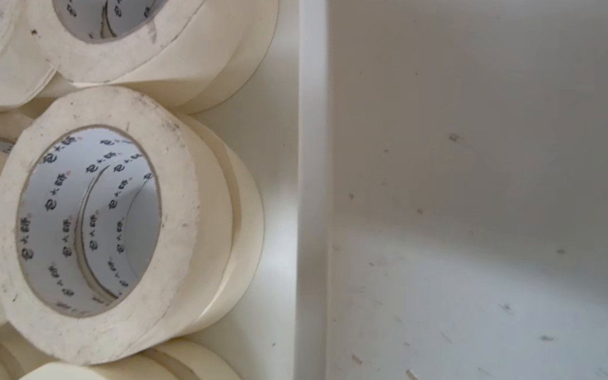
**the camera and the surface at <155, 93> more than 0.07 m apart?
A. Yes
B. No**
A.

